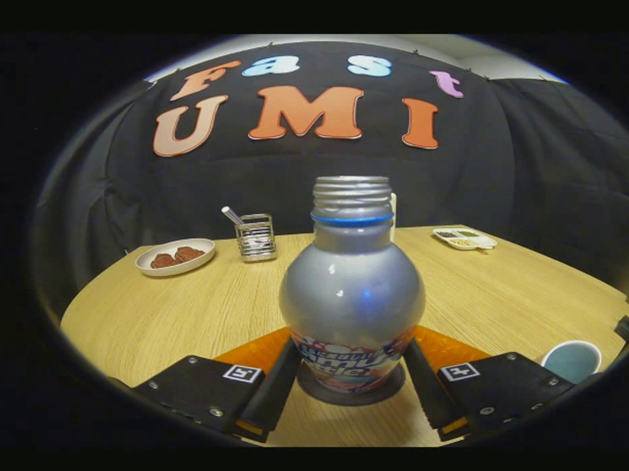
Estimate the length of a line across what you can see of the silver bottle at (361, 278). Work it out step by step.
True size ≈ 6.1 cm
Endpoints: (280, 305), (411, 262)
Apparent size = √((411 - 280)² + (305 - 262)²) = 138 px
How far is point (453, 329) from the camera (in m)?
0.205
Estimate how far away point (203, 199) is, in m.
0.519
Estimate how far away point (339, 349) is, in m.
0.086
